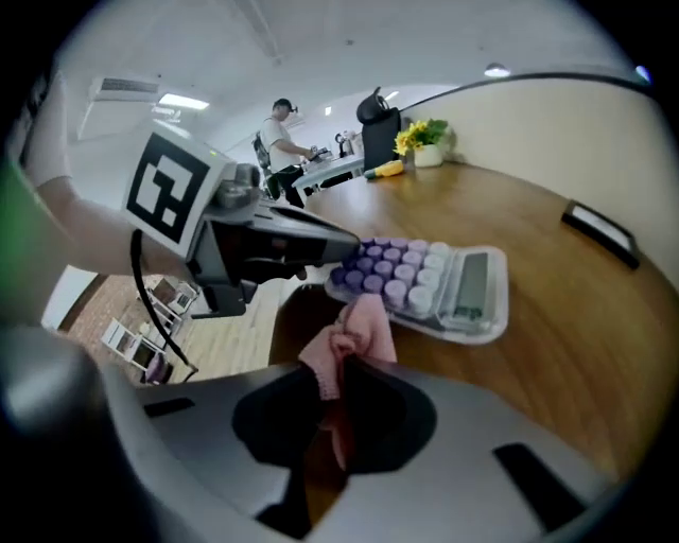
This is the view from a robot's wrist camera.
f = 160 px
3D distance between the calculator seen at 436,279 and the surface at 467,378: 3 inches
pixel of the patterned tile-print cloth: not in the image
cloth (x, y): 357,332
